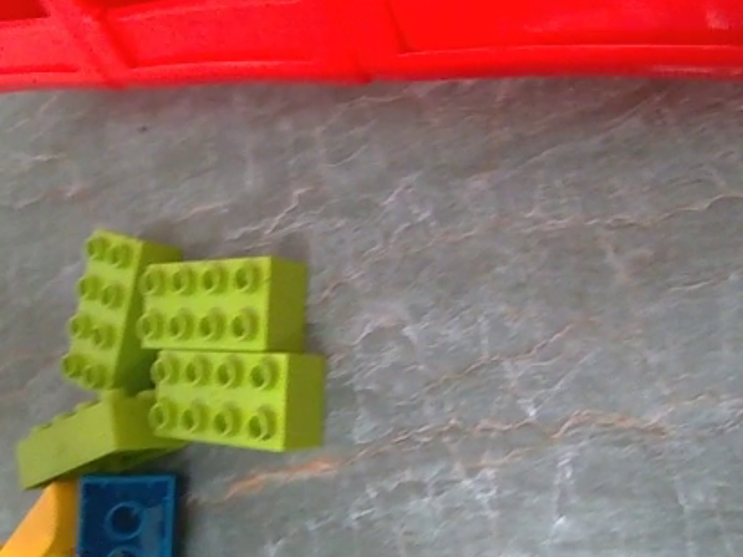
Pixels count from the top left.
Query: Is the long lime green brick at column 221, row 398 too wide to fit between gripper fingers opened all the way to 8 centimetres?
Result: No.
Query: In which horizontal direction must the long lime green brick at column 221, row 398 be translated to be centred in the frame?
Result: right
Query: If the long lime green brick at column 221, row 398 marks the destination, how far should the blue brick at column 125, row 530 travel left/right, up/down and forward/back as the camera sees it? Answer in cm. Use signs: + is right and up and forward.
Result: (+4.1, +5.0, -1.7)
